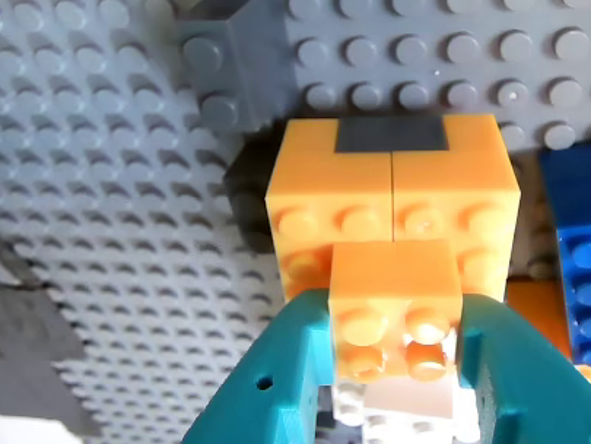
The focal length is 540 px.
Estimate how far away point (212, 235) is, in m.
0.117
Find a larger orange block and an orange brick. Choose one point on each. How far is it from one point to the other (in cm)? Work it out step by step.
Larger orange block: at (327, 196), depth ≈ 7.2 cm
Orange brick: at (396, 294), depth ≈ 6.9 cm
Offset across the image ≈ 1.5 cm
Depth offset = 7.2 − 6.9 = 0.3 cm
Total distance = √(offset across the image² + depth offset²) = √(1.5² + 0.3²) = 1.5 cm
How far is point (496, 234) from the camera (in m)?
0.074
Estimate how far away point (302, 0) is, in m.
0.081
